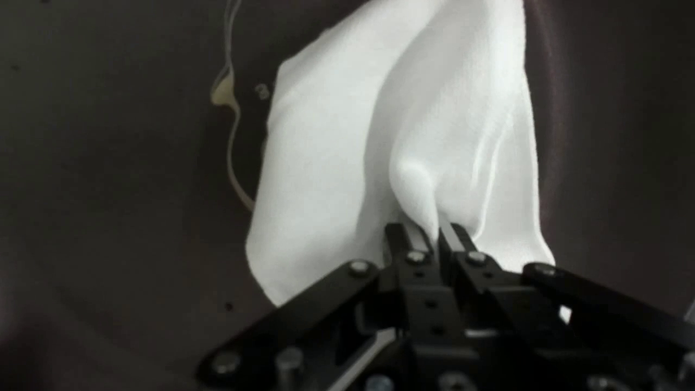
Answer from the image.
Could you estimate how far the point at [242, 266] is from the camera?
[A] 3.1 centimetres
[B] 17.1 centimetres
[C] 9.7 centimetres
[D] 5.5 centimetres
[B]
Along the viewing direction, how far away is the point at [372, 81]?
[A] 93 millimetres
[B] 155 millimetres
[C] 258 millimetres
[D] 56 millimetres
[B]
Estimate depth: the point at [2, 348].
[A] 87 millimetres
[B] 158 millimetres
[B]
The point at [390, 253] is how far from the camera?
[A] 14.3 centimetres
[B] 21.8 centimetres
[A]
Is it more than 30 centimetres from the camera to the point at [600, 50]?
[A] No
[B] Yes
[A]
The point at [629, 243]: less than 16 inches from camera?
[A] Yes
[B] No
[A]
